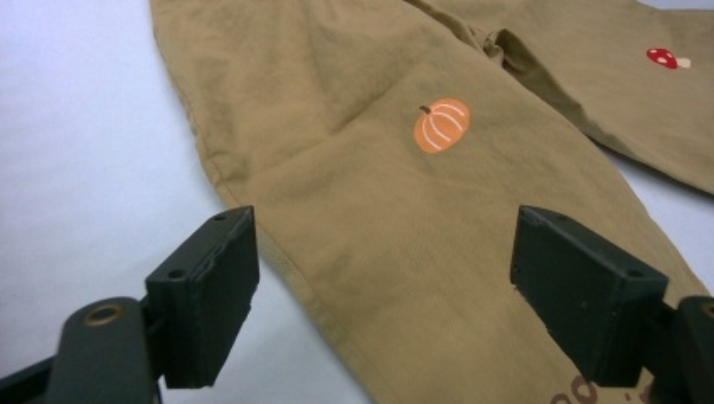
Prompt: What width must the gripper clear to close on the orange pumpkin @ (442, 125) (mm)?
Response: 26 mm

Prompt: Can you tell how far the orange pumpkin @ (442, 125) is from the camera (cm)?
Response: 18.5 cm

